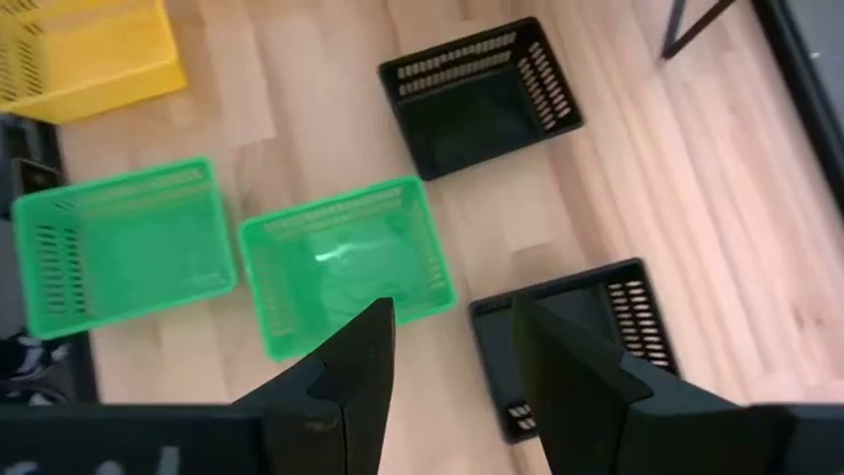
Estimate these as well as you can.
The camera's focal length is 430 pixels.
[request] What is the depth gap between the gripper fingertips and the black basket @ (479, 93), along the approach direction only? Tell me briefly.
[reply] Approximately 356 millimetres.
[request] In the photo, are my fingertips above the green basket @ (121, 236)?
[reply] No.
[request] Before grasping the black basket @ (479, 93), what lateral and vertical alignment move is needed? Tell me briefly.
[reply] Move 51 millimetres right and 44 millimetres up.
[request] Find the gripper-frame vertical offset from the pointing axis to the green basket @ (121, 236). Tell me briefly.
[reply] It's 74 millimetres down in the gripper's frame.
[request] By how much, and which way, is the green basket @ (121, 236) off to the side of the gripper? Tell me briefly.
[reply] It comes to 276 millimetres left.
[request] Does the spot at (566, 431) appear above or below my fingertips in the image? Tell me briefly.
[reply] In the image, the spot at (566, 431) is below the fingertips.
